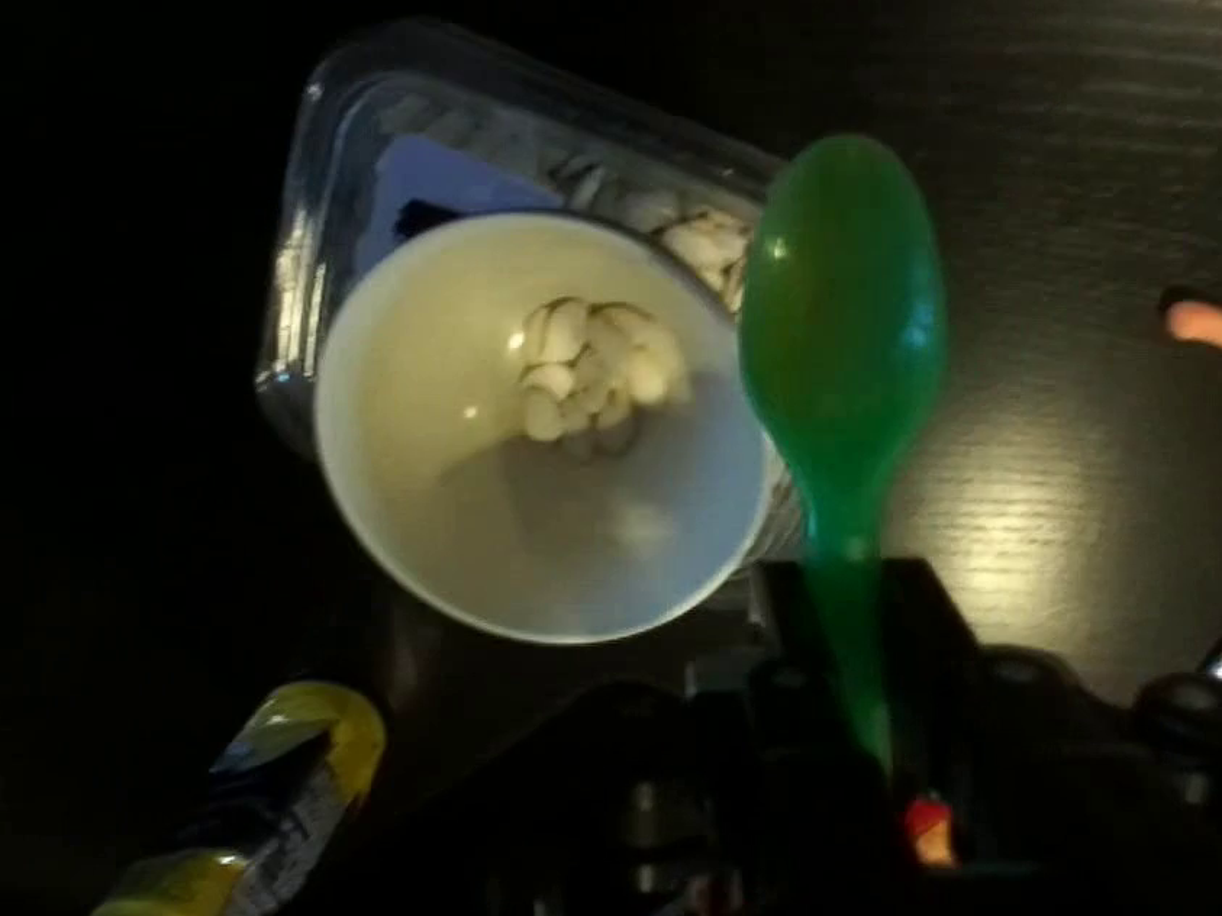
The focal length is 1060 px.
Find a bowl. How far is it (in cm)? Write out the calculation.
Location: (563, 551)
Endpoints: (475, 218), (597, 641)
Size in pixels = sqrt((597 - 475)^2 + (641 - 218)^2) = 440 px
Physical size ≈ 11.4 cm
Distance from the camera = focal length * physical size / size in pixels = 1060 * 11.4 / 440 = 27.5 cm
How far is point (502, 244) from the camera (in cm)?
25.8
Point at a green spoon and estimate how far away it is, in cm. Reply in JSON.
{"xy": [845, 293], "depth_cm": 15.5}
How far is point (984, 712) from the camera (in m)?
0.121
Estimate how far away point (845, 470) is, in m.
0.157
